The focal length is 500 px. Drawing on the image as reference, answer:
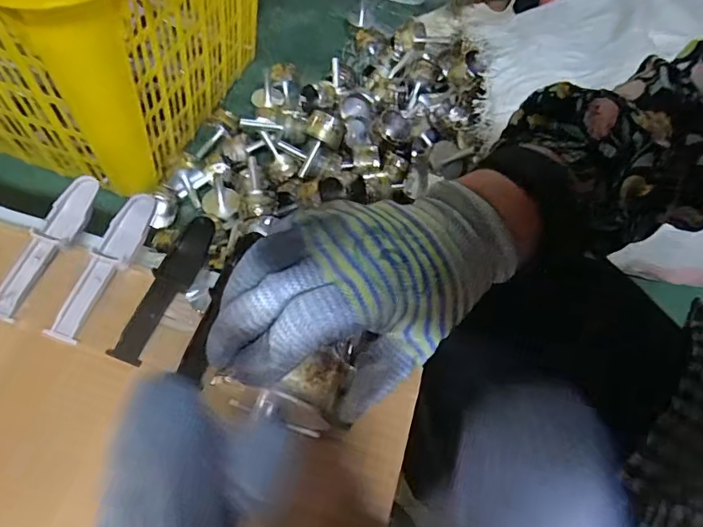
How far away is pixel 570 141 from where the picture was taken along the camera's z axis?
272 mm

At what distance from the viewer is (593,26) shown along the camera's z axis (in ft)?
2.602

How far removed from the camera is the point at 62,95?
0.648m

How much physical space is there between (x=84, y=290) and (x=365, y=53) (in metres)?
0.951

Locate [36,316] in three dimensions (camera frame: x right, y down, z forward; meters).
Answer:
(-0.188, 0.032, 0.290)

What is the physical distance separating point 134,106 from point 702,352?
2.346ft

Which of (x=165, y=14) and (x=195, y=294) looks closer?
(x=195, y=294)

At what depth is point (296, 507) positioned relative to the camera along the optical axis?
251 mm

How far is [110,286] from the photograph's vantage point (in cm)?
30.2

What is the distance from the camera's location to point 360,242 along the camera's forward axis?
0.216 meters

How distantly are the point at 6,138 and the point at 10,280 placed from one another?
0.654 meters

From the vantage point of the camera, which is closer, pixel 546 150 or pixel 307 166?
pixel 546 150

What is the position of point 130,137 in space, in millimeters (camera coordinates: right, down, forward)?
(-331, -189, 734)

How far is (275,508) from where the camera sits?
0.815 feet

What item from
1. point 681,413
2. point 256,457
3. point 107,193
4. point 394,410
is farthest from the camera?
point 107,193

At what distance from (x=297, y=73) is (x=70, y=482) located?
904mm

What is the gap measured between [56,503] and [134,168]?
630 mm

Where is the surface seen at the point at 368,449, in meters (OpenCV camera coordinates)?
(0.009, 0.102, 0.273)

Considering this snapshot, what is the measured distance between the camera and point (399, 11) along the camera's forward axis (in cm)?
135.7

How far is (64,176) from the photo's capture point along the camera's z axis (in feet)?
2.773

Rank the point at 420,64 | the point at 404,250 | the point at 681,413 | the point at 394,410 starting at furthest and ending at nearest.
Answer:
the point at 420,64 → the point at 681,413 → the point at 394,410 → the point at 404,250

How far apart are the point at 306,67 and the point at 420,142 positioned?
14.89 inches

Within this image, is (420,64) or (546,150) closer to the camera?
(546,150)
